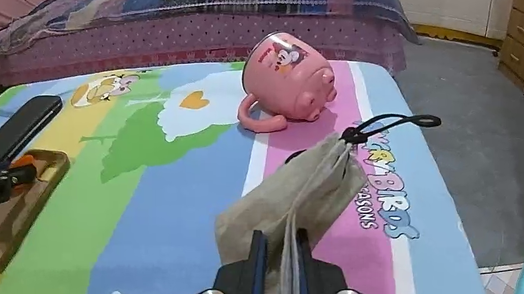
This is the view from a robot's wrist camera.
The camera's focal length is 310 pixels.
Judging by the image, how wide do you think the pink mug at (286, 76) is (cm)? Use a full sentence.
A grasp on the pink mug at (286, 76) requires a jaw opening of about 9.1 cm.

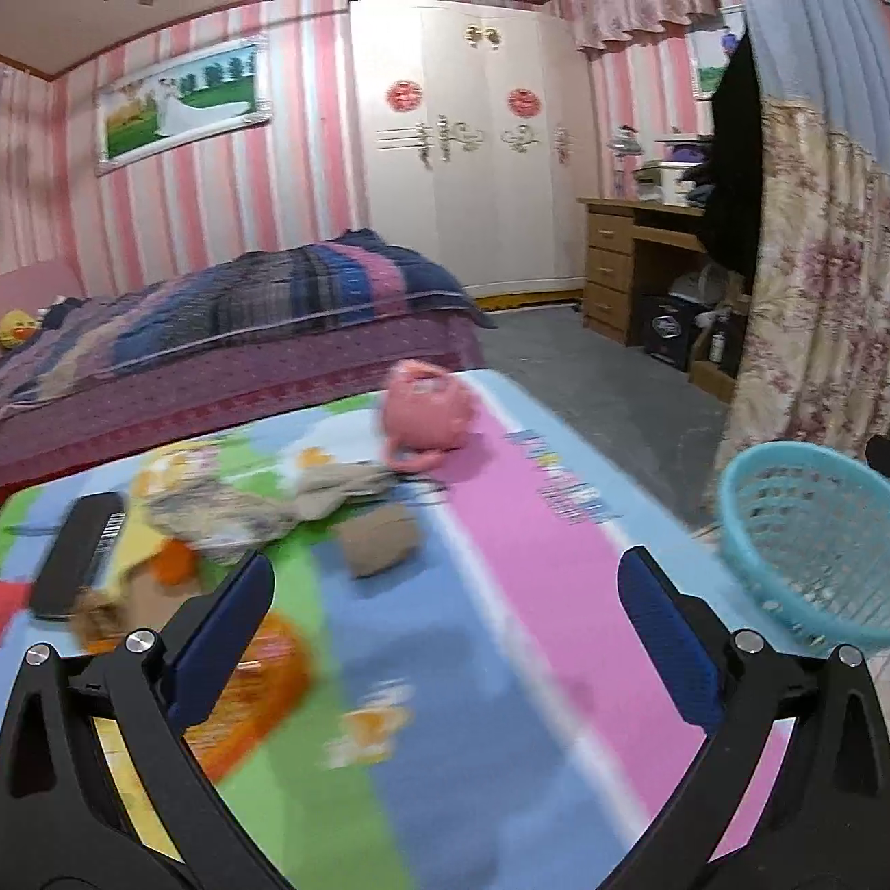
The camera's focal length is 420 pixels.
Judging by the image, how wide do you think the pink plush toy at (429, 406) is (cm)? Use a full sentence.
A grasp on the pink plush toy at (429, 406) requires a jaw opening of about 7.6 cm.

